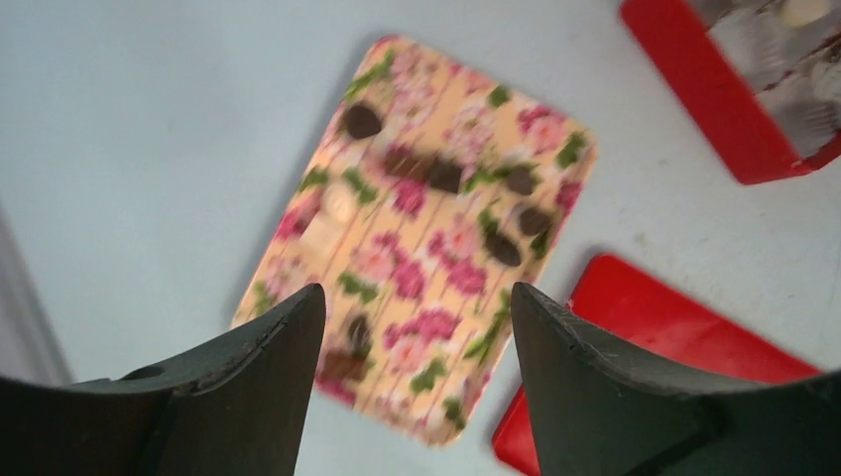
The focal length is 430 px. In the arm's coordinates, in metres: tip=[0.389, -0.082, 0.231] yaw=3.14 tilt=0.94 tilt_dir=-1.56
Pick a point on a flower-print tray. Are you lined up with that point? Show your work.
Flower-print tray: pixel (410, 273)
Where the gripper would land if lowered straight down: (424, 273)
Error right in the image ≈ -0.012 m
Error up in the image ≈ 0.000 m
Image right, in the arm's axes = (cos(yaw), sin(yaw)) = (cos(3.14), sin(3.14)) = (-1.000, 0.002)
Image up, in the arm's axes = (-sin(yaw), cos(yaw)) = (-0.002, -1.000)
Move = error right × image right + error up × image up = -0.012 × (-1.000, 0.002) + 0.000 × (-0.002, -1.000) = (0.012, 0.000) m
Target = tip + move = (0.389, -0.082) + (0.012, 0.000) = (0.401, -0.082) m
Length of the move = √(0.012² + 0.000²) = 0.012 m
Lined up (within 0.02 m)? 0.012 < 0.02, so yes
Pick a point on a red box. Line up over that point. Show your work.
Red box: pixel (749, 141)
Where the gripper would land if lowered straight down: (424, 273)
Error right in the image ≈ 0.258 m
Error up in the image ≈ 0.102 m
Image right, in the arm's axes = (cos(yaw), sin(yaw)) = (cos(3.14), sin(3.14)) = (-1.000, 0.002)
Image up, in the arm's axes = (-sin(yaw), cos(yaw)) = (-0.002, -1.000)
Move = error right × image right + error up × image up = 0.258 × (-1.000, 0.002) + 0.102 × (-0.002, -1.000) = (-0.258, -0.101) m
Target = tip + move = (0.389, -0.082) + (-0.258, -0.101) = (0.131, -0.183) m
Length of the move = √((-0.258)² + (-0.101)²) = 0.277 m
Lined up before moving (within 0.02 m)? 0.277 ≥ 0.02, so no
